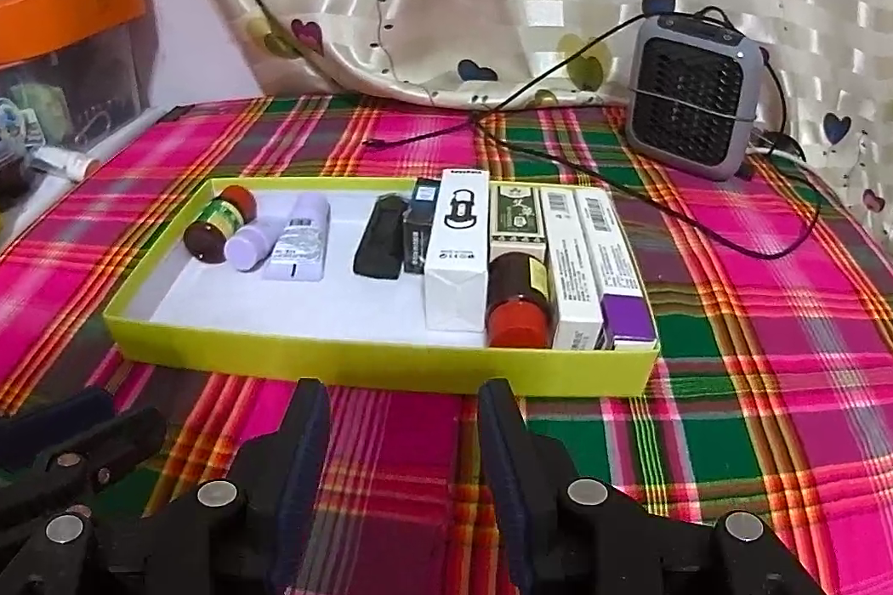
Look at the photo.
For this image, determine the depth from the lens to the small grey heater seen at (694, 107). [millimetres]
382 millimetres.
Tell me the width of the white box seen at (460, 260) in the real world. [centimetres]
2.9 centimetres.
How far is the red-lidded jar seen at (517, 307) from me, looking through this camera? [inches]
9.6 inches.
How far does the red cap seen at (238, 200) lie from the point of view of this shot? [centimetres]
34.3 centimetres.
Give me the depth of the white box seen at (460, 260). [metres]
0.250 metres.
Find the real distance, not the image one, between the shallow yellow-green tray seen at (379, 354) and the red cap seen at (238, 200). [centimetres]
17.5 centimetres.
